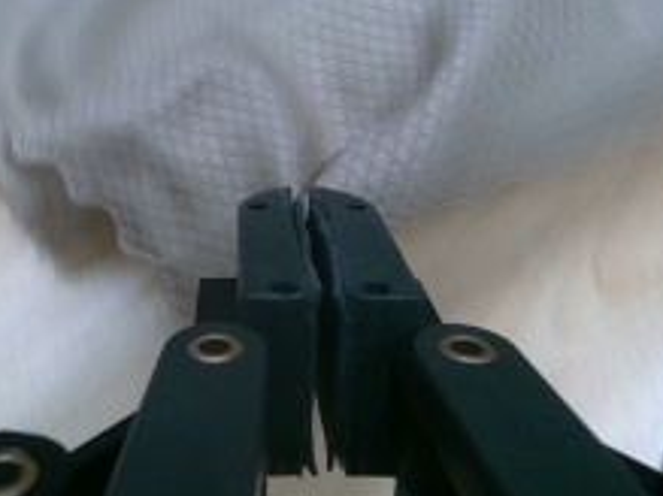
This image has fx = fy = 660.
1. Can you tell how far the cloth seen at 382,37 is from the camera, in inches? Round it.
7 inches.
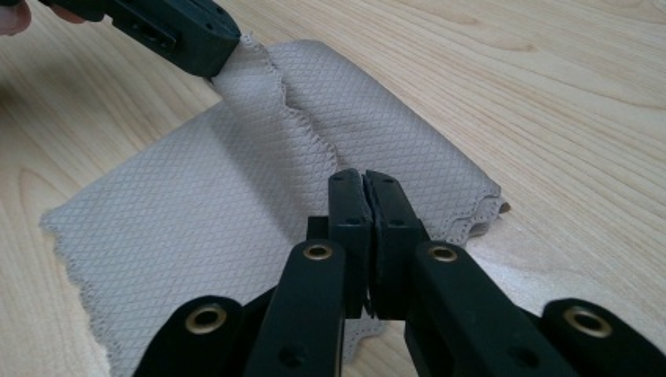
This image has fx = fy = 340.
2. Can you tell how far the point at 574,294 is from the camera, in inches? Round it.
5 inches.
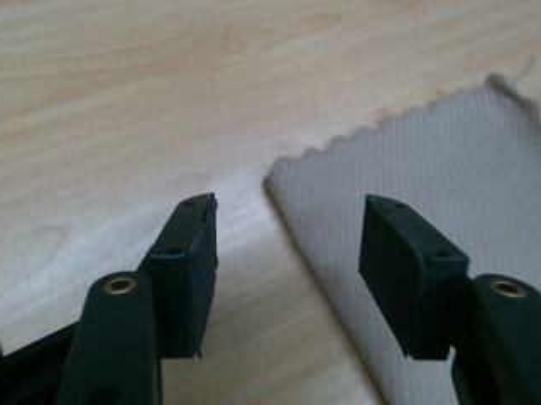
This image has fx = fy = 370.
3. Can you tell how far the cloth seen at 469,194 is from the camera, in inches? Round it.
6 inches.
